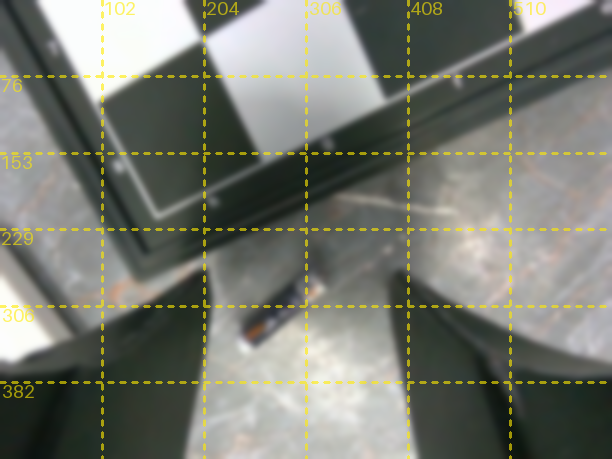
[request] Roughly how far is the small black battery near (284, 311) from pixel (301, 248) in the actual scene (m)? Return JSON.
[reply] {"estimate_m": 0.025}
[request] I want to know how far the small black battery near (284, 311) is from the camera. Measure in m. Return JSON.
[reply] {"estimate_m": 0.158}
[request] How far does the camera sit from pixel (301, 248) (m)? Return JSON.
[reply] {"estimate_m": 0.155}
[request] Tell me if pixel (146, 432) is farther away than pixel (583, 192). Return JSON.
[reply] {"estimate": false}
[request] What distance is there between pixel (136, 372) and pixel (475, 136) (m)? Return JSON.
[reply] {"estimate_m": 0.123}
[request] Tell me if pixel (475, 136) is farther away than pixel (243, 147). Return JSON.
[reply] {"estimate": true}
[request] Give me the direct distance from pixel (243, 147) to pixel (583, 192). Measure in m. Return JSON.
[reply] {"estimate_m": 0.114}
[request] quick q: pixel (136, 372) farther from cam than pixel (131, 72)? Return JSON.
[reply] {"estimate": false}
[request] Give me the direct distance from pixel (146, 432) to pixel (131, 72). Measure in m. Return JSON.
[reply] {"estimate_m": 0.090}
